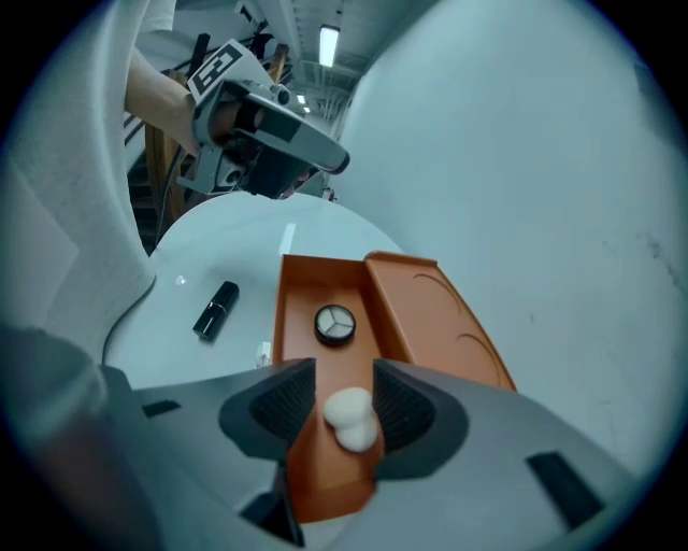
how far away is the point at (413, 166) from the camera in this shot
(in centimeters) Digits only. 45.3
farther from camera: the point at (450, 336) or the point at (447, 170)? point at (447, 170)
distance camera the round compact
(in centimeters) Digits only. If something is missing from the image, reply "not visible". 18.4
